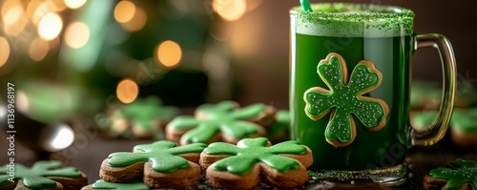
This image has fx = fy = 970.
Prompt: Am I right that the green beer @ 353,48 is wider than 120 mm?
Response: No

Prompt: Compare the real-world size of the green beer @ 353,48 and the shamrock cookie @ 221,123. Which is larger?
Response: Regardless of how they appear in the image, the bigger of the green beer @ 353,48 and the shamrock cookie @ 221,123 is the green beer.

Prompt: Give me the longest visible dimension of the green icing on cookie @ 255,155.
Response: From one end to the other, the green icing on cookie @ 255,155 is roughly 61 mm.

